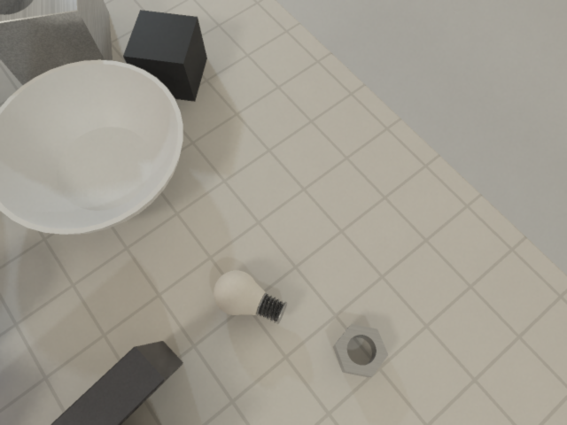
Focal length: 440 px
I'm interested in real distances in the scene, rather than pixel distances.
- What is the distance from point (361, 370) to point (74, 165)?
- Approx. 0.226 m
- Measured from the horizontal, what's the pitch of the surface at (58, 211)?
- Approx. 44°
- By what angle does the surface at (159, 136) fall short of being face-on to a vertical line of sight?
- Approx. 44°
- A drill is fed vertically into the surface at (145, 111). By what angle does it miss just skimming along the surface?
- Approx. 40°
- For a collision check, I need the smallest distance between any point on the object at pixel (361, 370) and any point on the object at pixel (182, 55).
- Approx. 0.191 m
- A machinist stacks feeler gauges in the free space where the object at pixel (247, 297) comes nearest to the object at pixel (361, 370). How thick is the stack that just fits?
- Approx. 0.033 m
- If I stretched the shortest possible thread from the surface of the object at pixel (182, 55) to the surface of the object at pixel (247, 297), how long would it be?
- Approx. 0.135 m
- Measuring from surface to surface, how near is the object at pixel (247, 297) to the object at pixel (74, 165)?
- Approx. 0.059 m
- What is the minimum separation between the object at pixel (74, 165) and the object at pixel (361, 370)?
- Approx. 0.131 m
